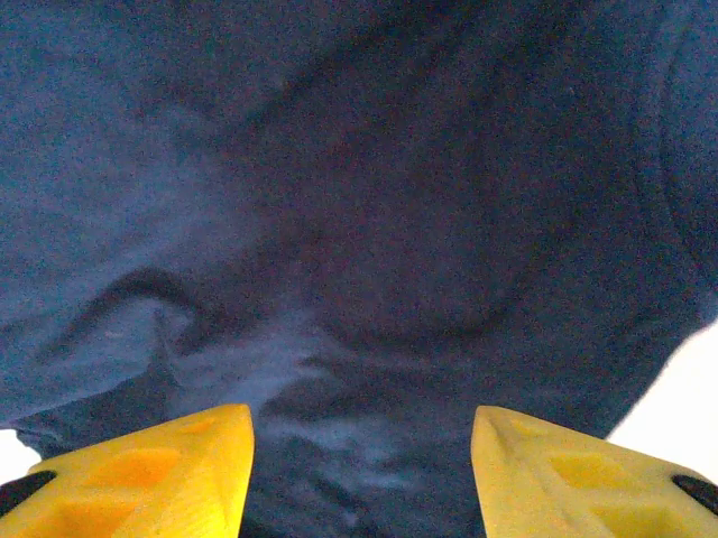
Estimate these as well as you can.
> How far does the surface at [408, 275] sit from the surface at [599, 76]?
roughly 8.2 cm
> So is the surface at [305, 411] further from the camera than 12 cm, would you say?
yes
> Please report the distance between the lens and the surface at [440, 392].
roughly 16.3 cm
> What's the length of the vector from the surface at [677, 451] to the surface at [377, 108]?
roughly 15.0 cm
